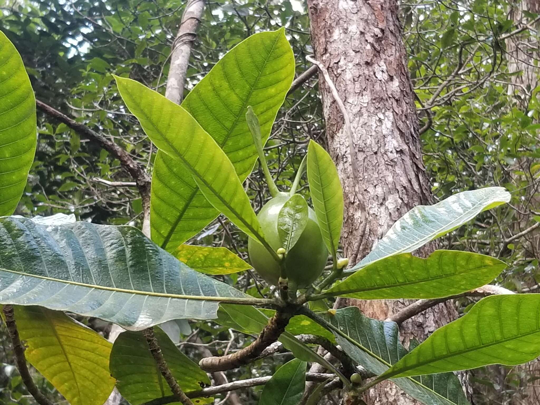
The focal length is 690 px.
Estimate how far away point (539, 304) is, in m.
0.516
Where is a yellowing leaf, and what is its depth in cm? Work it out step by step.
Position in the image: (210, 260)
Endpoints: (174, 252), (250, 267)
Apparent span = √((250 - 174)² + (267 - 252)²) = 77 px
Actual span ≈ 7.8 cm
Distance from the camera = focal length × actual span / apparent span = 690 × 7.8 / 77 = 69.9 cm
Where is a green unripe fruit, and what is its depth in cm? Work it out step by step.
Position in the image: (297, 256)
Endpoints: (261, 209), (312, 282)
Apparent span = √((312 - 261)² + (282 - 209)²) = 89 px
Actual span ≈ 7.1 cm
Distance from the camera = focal length × actual span / apparent span = 690 × 7.1 / 89 = 55.0 cm
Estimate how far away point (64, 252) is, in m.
0.509
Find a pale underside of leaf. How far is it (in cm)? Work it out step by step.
Position in the image: (420, 276)
Endpoints: (328, 290), (504, 266)
Apparent span = √((504 - 328)² + (290 - 266)²) = 178 px
Actual span ≈ 13.7 cm
Distance from the camera = focal length × actual span / apparent span = 690 × 13.7 / 178 = 53.1 cm
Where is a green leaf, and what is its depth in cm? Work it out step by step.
Position in the image: (224, 127)
Endpoints: (156, 242), (279, 30)
Apparent span = √((279 - 156)² + (242 - 30)²) = 245 px
Actual span ≈ 21.3 cm
Distance from the camera = focal length × actual span / apparent span = 690 × 21.3 / 245 = 60.0 cm
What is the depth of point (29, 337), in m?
0.623
